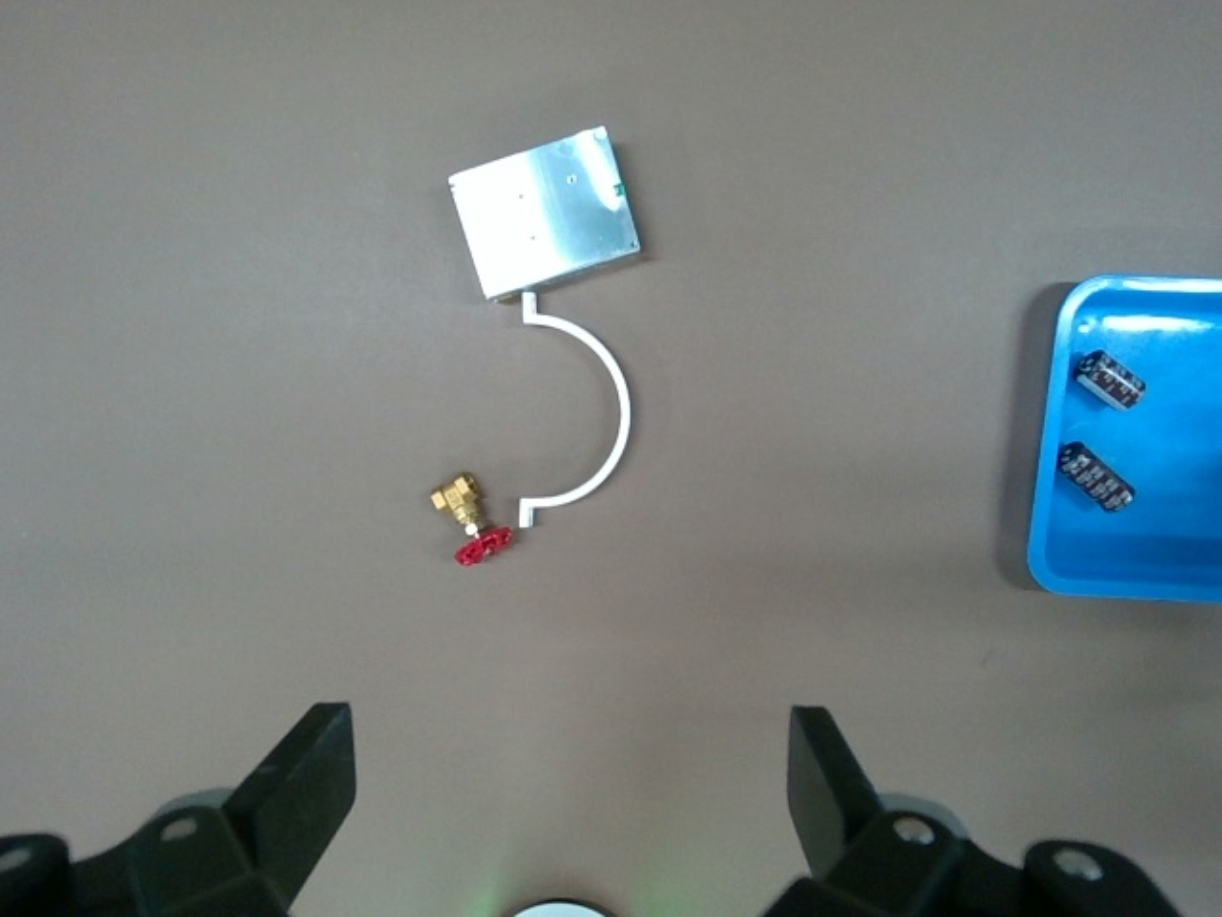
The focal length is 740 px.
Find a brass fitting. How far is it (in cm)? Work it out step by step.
Location: (455, 497)
Opposite edges: (447, 484), (484, 522)
Span in the image = sqrt((484 - 447)**2 + (522 - 484)**2) = 53 px
Physical span ~ 4.6 cm
Depth = focal length * physical span / span in the image = 740 * 4.6 / 53 = 64.2 cm
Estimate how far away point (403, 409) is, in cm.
64.6
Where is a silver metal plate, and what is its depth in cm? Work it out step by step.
Location: (545, 214)
Opposite edges: (468, 240), (624, 188)
Span in the image = sqrt((624 - 468)**2 + (240 - 188)**2) = 164 px
Physical span ~ 12.9 cm
Depth = focal length * physical span / span in the image = 740 * 12.9 / 164 = 58.2 cm
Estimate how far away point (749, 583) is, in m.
0.659
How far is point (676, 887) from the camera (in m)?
0.705
